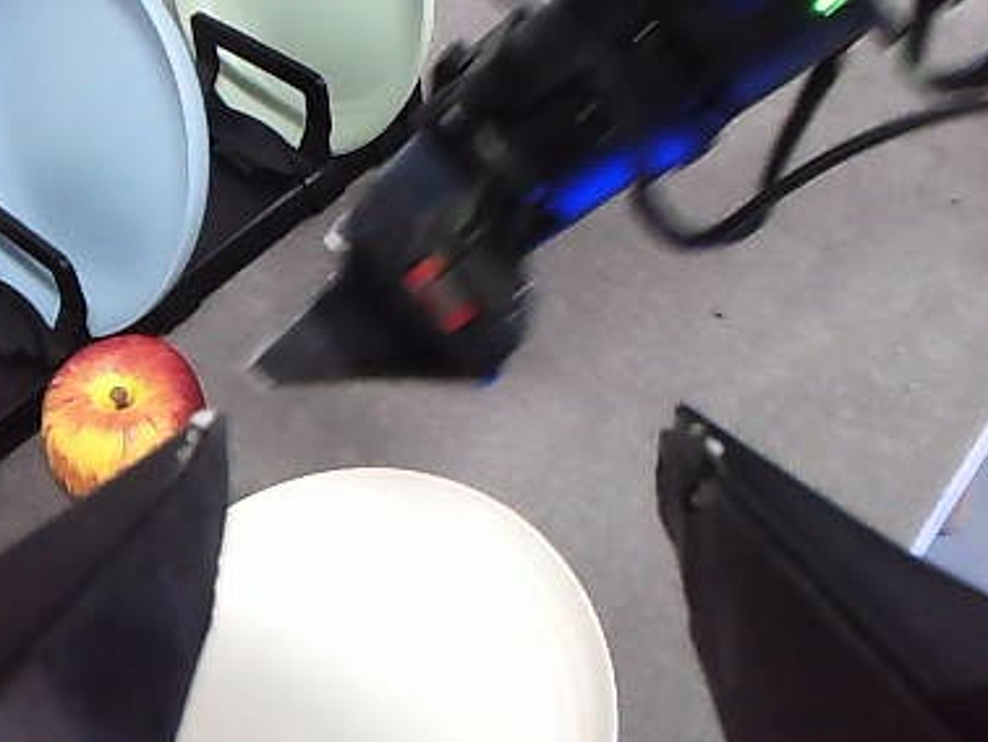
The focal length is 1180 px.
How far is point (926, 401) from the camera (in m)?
0.558
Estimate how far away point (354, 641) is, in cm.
48.1
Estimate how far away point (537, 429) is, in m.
0.560
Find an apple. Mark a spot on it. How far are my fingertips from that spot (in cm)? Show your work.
Where the fingertips would meet: pixel (446, 450), depth: about 13.3 cm
Apple: pixel (124, 393), depth: about 51.0 cm
Forward = object depth - fingertip depth = 51.0 - 13.3 = 37.7 cm
Right of the fingertips: about -13.9 cm
Down from the fingertips: about 5.2 cm
Distance = sqrt(forward^2 + right^2 + down^2) = sqrt(37.7^2 + (-13.9)^2 + 5.2^2) = 40.5 cm
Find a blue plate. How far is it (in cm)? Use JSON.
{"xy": [66, 97], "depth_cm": 59.8}
